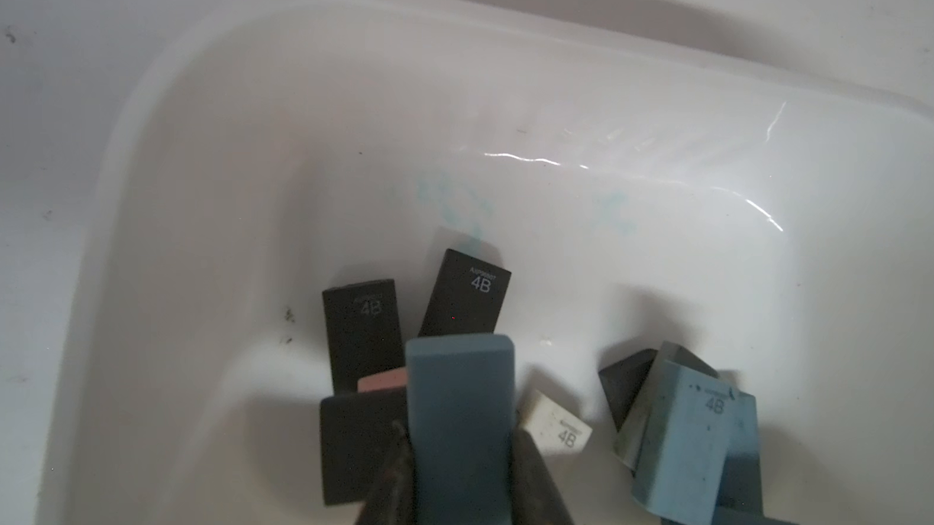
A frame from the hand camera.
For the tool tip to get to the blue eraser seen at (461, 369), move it 0.1cm right, 2.1cm up and 0.3cm forward.
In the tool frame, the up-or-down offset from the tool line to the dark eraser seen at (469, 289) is 0.4cm up.
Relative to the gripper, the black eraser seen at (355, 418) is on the left.
